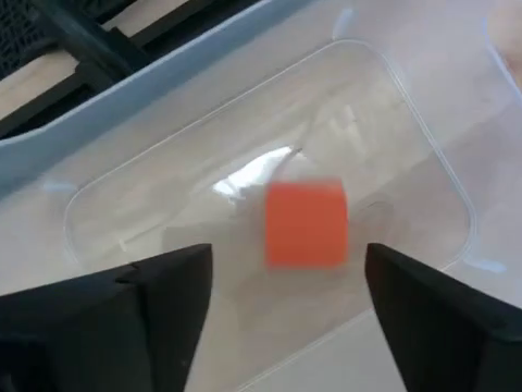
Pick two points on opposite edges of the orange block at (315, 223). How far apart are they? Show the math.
Physical size ≈ 3.6 cm
Endpoints: (265, 223), (347, 223)
Size in the image = 347 - 265 = 82 px
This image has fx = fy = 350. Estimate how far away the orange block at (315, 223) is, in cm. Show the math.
Depth = focal length × physical size / size in the image = 350 × 3.6 / 82 = 15.4 cm
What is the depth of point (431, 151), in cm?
16.8
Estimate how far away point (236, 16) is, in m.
0.155
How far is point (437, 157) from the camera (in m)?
0.168
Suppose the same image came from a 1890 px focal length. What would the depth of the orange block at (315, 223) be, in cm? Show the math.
Depth = focal length × physical size / size in the image = 1890 × 3.6 / 82 = 83.0 cm
